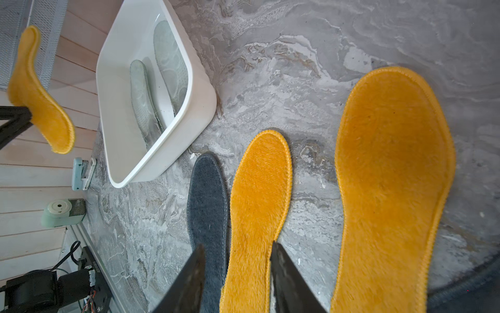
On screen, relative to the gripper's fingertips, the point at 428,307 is lower.
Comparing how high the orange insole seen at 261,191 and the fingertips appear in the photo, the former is higher.
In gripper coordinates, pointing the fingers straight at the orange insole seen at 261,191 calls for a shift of 1.0 inches right and 1.9 inches down.
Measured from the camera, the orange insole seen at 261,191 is 8.5 inches away.
